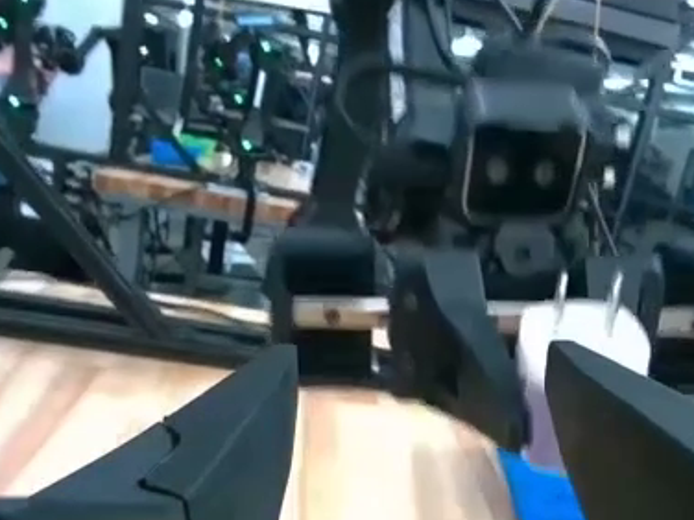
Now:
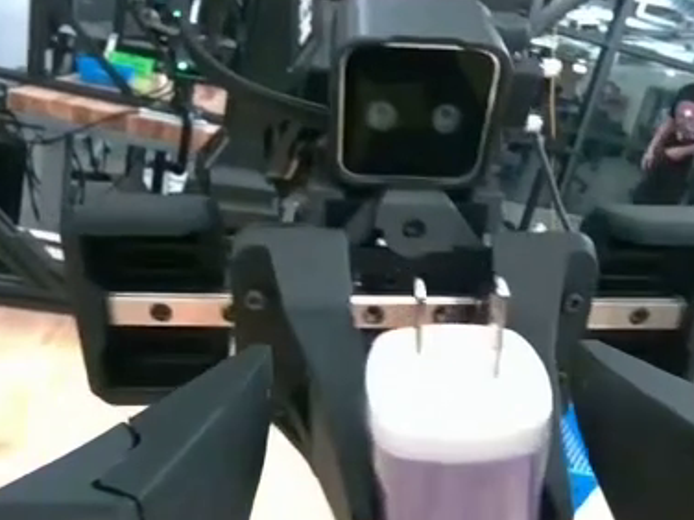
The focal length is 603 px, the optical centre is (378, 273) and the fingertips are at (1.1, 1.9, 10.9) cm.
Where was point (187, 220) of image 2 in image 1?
[353, 247]
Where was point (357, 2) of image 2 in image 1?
[475, 91]
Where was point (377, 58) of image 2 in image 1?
[493, 131]
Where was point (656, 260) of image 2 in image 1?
out of view
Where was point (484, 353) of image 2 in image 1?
[601, 314]
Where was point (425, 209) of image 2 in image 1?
[531, 239]
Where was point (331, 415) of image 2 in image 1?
[482, 370]
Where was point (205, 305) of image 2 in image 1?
[362, 312]
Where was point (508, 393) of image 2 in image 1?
[619, 348]
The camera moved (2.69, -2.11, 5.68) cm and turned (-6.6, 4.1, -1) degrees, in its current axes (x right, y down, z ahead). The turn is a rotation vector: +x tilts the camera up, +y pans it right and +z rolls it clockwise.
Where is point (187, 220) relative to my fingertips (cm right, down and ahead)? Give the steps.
In image 1: (353, 247)
Lens distortion: small
With the camera's turn undone = (353, 247) rotated by (6.6, -4.1, 1) degrees = (310, 176)
Disparity in x = 310 - 187 = 123 px
Pixels from centre = 310 - 378 = -68 px
Depth = (focal length × move right - pixels from centre × move ahead) / disparity = (603 × 2.69 - (-68) × 5.68) / 123 = (1622.07 - (-386.24)) / 123 = 2008.31 / 123 = 16.3 cm
Right of the camera = (x - centre x) × depth / focal length = (187 - 378) × 16.3 / 603 = -5.2 cm
Down from the camera = (y - centre y) × depth / focal length = (220 - 273) × 16.3 / 603 = -1.4 cm
From the fingertips = (right, down, depth) - fingertips = (-5.2, -1.4, 16.3) - (1.1, 1.9, 10.9) = (-6.3, -3.3, 5.4) cm
Would the fingertips close on that exact spot? no
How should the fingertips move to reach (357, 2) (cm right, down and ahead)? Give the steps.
In image 1: (475, 91)
Lens distortion: small
With the camera's turn undone = (475, 91) rotated by (6.6, -4.1, 1) degrees = (438, 16)
Disparity in x = 438 - 357 = 81 px
Pixels from centre = 438 - 378 = 60 px
Depth = (focal length × move right - pixels from centre × move ahead) / disparity = (603 × 2.69 - 60 × 5.68) / 81 = (1622.07 - 340.8) / 81 = 1281.27 / 81 = 15.8 cm
Right of the camera = (x - centre x) × depth / focal length = (357 - 378) × 15.8 / 603 = -0.6 cm
Down from the camera = (y - centre y) × depth / focal length = (2 - 273) × 15.8 / 603 = -7.1 cm
From the fingertips = (right, down, depth) - fingertips = (-0.6, -7.1, 15.8) - (1.1, 1.9, 10.9) = (-1.7, -9.0, 4.9) cm
Would the fingertips close on that exact spot? no
